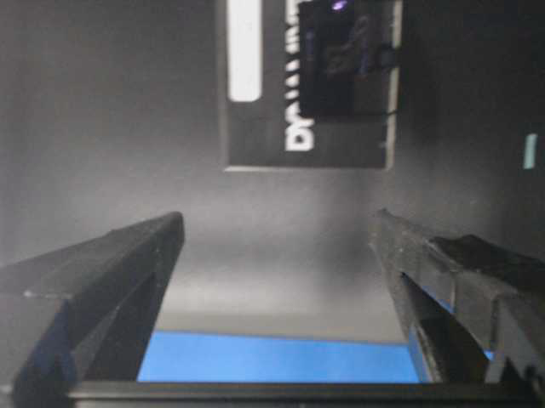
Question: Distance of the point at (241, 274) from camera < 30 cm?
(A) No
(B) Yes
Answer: B

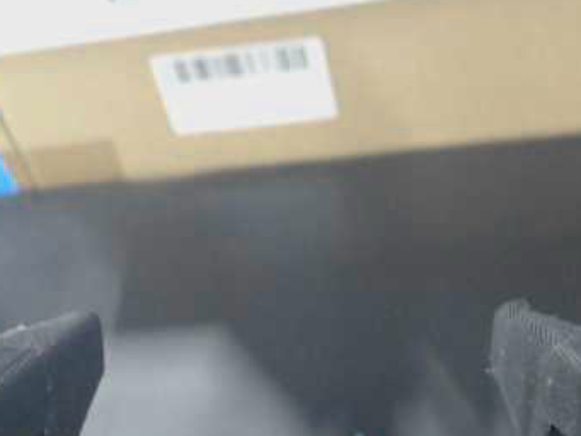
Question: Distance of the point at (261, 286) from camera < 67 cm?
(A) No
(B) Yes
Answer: B

